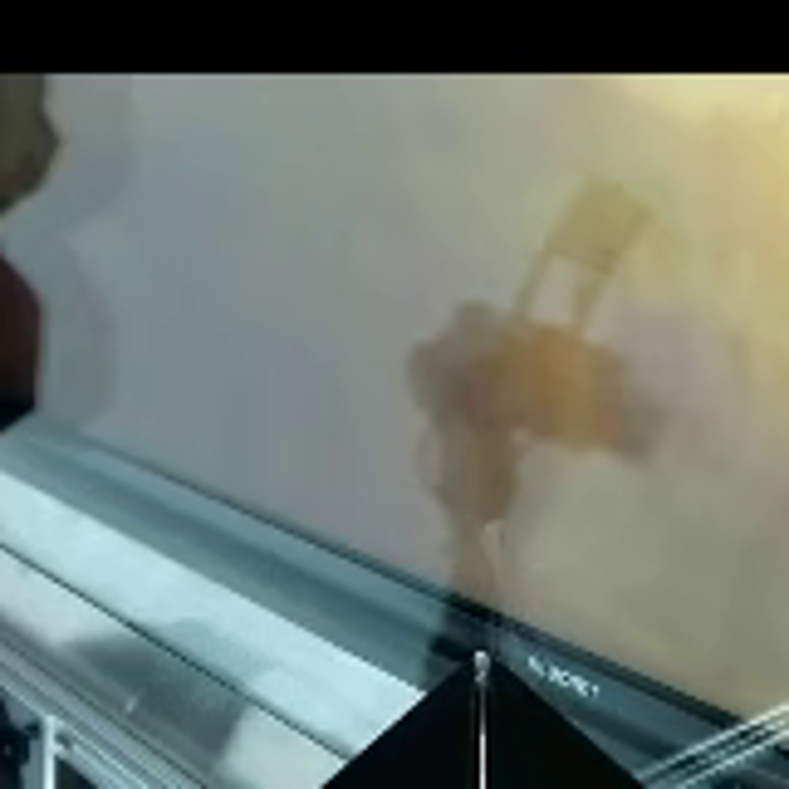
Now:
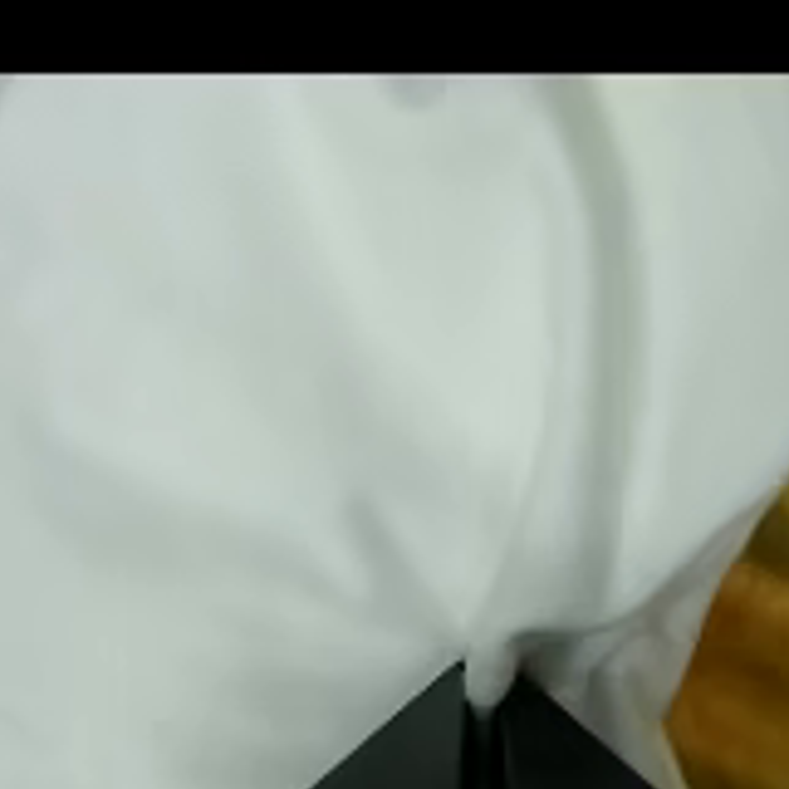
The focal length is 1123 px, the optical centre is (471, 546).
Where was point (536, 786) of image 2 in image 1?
on the gripper
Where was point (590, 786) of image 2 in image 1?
on the gripper
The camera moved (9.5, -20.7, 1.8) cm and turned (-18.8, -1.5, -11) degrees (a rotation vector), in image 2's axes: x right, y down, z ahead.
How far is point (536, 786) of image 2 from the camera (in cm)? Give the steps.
Same point in image 1: it moves with the camera, so can't triangulate
Depth by eye ≈ 14.9 cm
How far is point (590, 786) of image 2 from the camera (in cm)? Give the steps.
Same point in image 1: it moves with the camera, so can't triangulate
Depth by eye ≈ 14.8 cm
